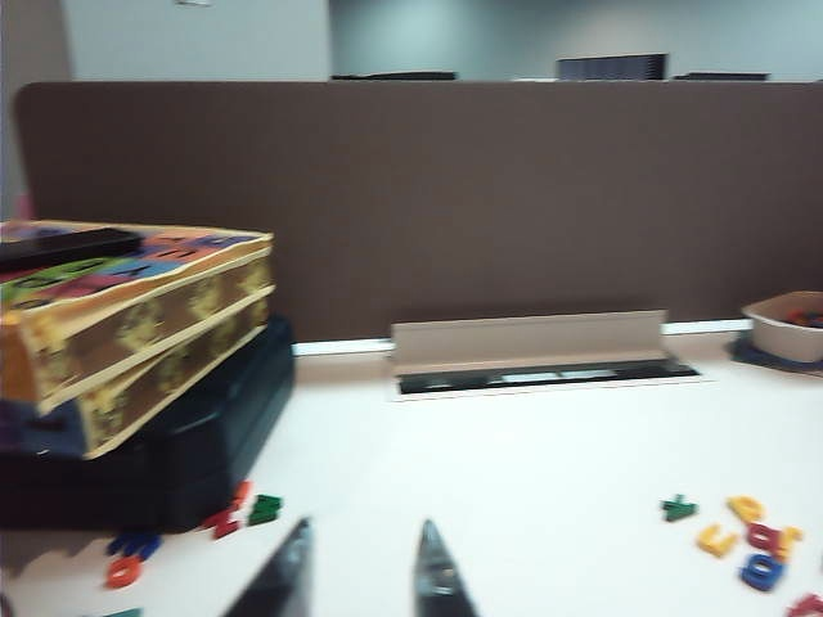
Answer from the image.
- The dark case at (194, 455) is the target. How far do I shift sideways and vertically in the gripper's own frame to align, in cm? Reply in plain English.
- To center the dark case at (194, 455) on the tool axis, the gripper moves 16.4cm to the left and 23.0cm down.
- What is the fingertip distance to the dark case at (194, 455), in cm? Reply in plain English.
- The gap from the gripper tips to the dark case at (194, 455) is around 38.8cm.
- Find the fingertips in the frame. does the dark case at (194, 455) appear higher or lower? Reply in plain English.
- The dark case at (194, 455) is higher in the frame.
